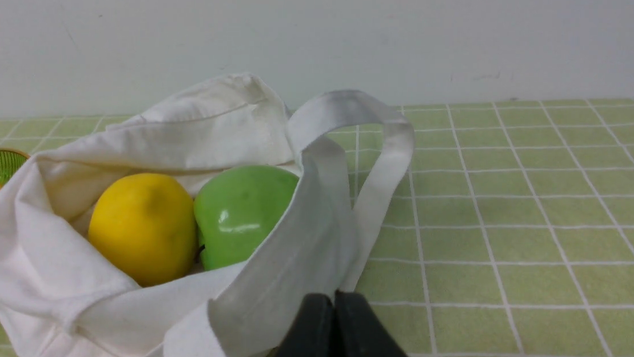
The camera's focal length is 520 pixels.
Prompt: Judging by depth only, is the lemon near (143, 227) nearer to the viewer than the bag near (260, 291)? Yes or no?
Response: No.

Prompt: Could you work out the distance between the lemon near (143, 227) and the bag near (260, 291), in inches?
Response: About 3.4 inches.

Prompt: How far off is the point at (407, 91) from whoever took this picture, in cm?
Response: About 58.6 centimetres.

